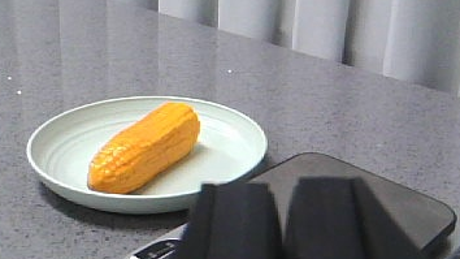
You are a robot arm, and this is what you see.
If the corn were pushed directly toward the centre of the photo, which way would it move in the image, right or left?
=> right
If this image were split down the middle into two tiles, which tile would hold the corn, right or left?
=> left
